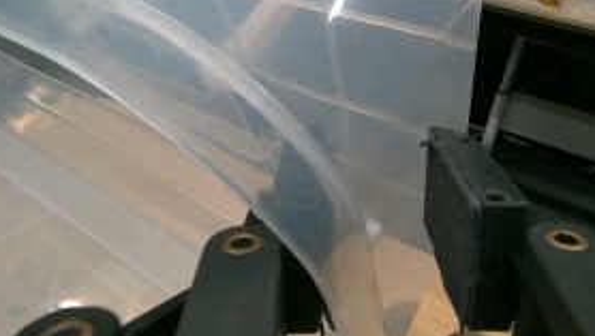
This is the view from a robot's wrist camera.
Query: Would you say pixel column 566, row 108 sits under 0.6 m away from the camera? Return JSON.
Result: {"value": false}
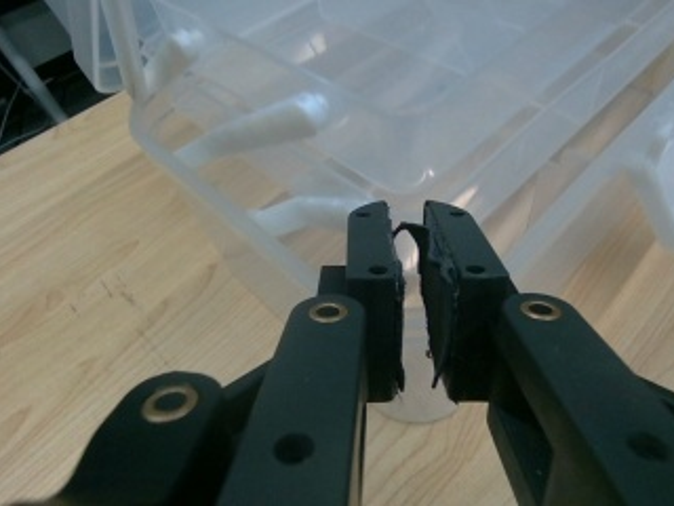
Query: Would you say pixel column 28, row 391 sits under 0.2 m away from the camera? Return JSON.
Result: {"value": false}
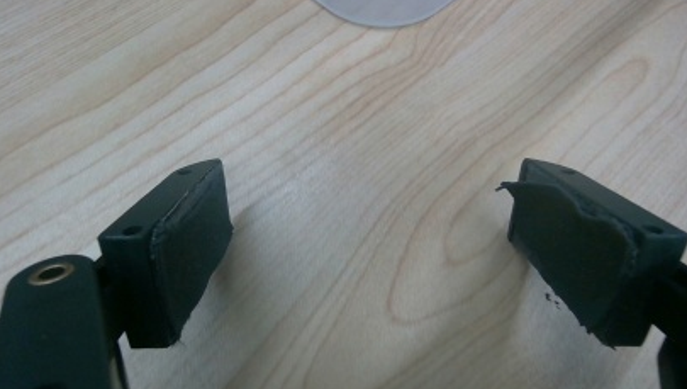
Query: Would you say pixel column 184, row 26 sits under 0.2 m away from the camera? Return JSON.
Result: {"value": true}
